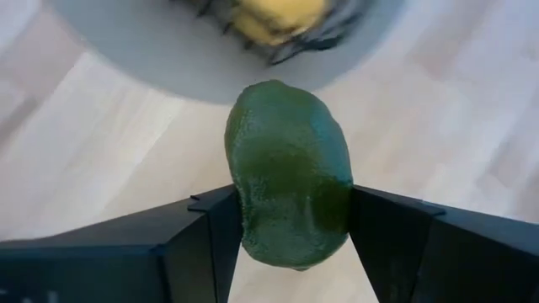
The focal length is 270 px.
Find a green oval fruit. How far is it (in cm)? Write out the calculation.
Position in the image: (285, 143)
Edge pixels: (274, 80), (307, 268)
Size in pixels = sqrt((307 - 274)^2 + (268 - 80)^2) = 191 px
Actual size: about 6.8 cm
Depth = focal length * actual size / size in pixels = 270 * 6.8 / 191 = 9.6 cm
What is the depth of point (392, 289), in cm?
7.5
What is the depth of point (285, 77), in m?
0.243
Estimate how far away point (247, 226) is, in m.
0.093
